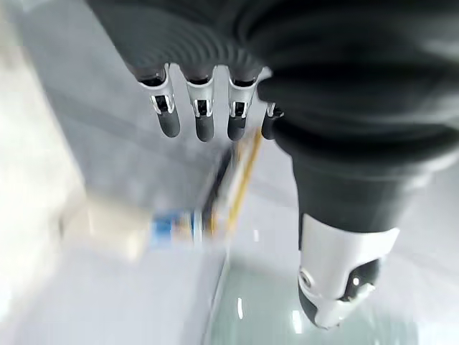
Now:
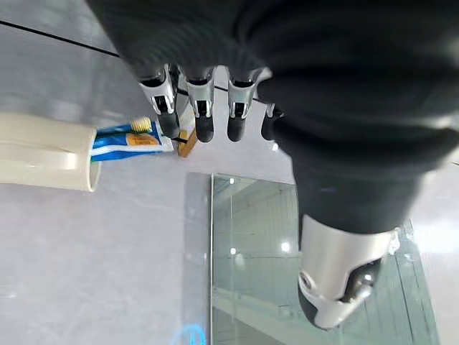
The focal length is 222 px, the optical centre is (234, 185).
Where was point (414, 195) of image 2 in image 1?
on the gripper
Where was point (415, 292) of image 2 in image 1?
out of view
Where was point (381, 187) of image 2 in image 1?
on the gripper
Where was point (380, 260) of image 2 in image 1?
on the gripper
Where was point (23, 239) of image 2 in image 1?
[66, 294]
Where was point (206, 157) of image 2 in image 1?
[212, 250]
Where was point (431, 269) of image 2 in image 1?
out of view
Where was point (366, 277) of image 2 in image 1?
on the gripper
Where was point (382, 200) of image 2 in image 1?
on the gripper
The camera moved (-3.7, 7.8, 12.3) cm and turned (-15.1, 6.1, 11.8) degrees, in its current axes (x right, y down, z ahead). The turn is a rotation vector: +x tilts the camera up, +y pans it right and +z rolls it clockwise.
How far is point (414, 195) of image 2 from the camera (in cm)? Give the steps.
Same point in image 1: it moves with the camera, so can't triangulate
Depth by eye ≈ 5.7 cm
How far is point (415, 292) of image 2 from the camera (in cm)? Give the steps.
Same point in image 1: out of view, so can't triangulate
Depth by eye ≈ 51.5 cm
